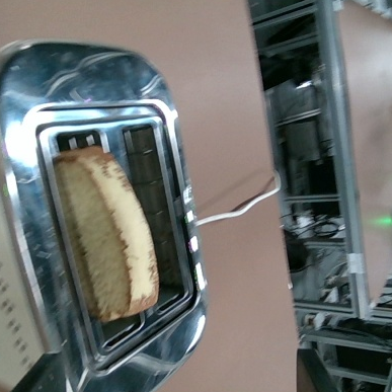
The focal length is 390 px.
Prompt: aim check on the bread @ column 106, row 235, tolerance 40 millimetres
Response: No

Prompt: fingertips to the bread @ column 106, row 235, forward component along the tool axis only? Reply in plain English.
Response: The bread @ column 106, row 235 is 53 millimetres ahead.

